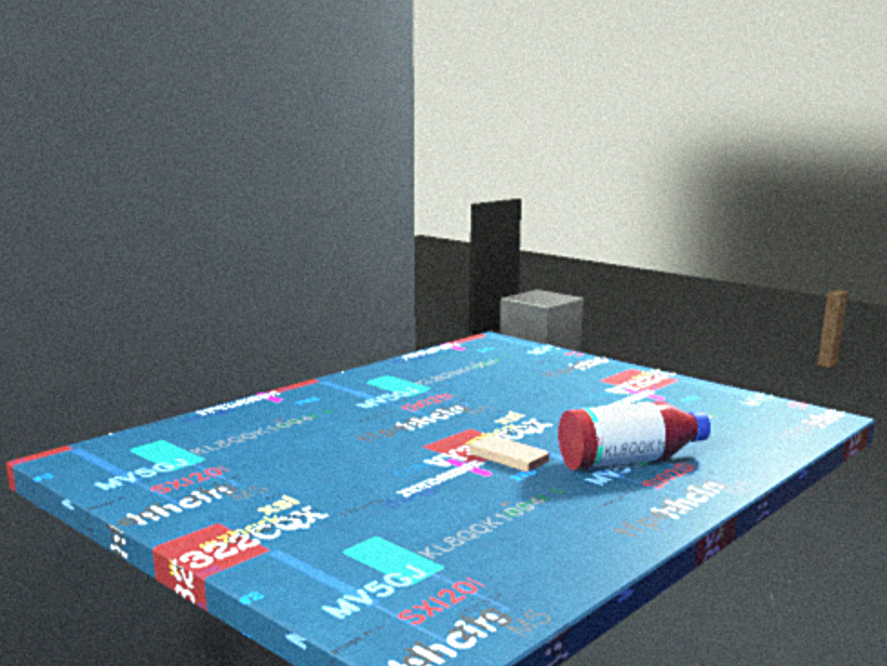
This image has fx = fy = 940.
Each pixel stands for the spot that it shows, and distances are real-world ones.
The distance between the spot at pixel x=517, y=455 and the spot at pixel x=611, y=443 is 9.2 cm.
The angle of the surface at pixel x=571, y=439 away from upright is 0 deg.
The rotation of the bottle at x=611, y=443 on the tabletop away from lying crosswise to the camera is 17 deg.
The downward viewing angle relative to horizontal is 14 deg.
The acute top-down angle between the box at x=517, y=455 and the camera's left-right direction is 41 deg.
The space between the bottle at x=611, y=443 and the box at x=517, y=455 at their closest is 1.2 cm.
